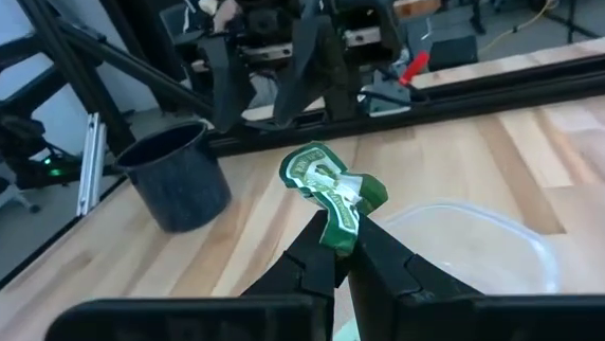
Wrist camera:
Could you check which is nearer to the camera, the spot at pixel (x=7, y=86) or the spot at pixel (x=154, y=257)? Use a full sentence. Between the spot at pixel (x=154, y=257) and the spot at pixel (x=7, y=86), the nearer to the camera turns out to be the spot at pixel (x=154, y=257).
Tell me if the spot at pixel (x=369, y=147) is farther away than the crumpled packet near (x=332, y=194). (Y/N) Y
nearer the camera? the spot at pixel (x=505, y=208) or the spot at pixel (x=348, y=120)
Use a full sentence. From the camera's viewpoint, the closer of the spot at pixel (x=505, y=208) and the spot at pixel (x=348, y=120) is the spot at pixel (x=505, y=208).
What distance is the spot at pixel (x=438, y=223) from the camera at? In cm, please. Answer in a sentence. The camera's distance to the spot at pixel (x=438, y=223) comes out to 25.5 centimetres.
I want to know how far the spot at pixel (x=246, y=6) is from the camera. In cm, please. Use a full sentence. In camera coordinates, the spot at pixel (x=246, y=6) has a depth of 26.6 centimetres.
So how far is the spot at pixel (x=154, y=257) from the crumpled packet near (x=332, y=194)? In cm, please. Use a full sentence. The Euclidean distance from the spot at pixel (x=154, y=257) to the crumpled packet near (x=332, y=194) measures 30.6 centimetres.
